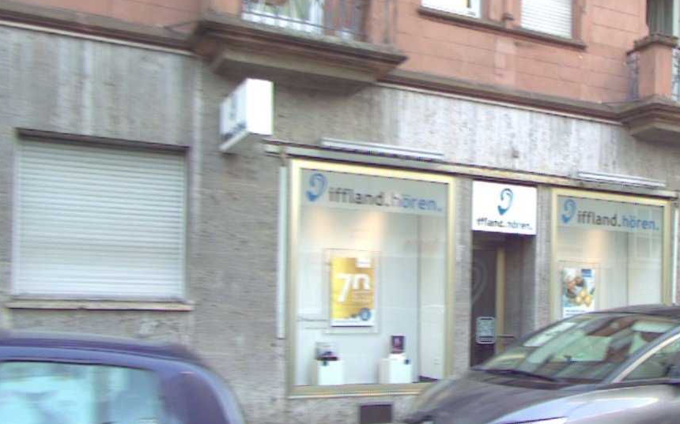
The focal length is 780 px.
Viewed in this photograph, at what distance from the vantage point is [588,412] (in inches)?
186

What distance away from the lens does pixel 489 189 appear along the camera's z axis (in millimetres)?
10080

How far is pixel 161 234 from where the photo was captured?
8651 millimetres

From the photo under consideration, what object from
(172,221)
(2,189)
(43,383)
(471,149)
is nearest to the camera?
(43,383)

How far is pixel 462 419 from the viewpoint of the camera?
4.93 m

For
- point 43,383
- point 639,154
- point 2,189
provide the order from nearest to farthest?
point 43,383
point 2,189
point 639,154

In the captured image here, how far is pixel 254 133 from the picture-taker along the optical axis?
25.7 ft

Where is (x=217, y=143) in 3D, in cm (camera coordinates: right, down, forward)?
(-129, -69, 858)

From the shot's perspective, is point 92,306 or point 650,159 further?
point 650,159

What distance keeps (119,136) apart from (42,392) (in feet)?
16.4

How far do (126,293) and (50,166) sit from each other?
4.75 ft

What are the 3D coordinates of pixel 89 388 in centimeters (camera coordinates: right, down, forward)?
(-119, 81, 373)

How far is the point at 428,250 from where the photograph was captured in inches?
400

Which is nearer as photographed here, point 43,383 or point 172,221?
point 43,383

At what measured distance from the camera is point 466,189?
9939 mm

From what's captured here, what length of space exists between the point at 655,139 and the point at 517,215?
273 centimetres

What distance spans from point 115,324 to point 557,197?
6.35 meters

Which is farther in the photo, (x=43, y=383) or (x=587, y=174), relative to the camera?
(x=587, y=174)

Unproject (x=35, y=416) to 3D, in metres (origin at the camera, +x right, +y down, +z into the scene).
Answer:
(-1.39, 0.90, 3.60)

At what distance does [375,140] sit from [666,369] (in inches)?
201

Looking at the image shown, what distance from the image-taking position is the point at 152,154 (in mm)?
8752

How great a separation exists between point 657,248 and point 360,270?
15.1ft

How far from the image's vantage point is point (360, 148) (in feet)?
30.1
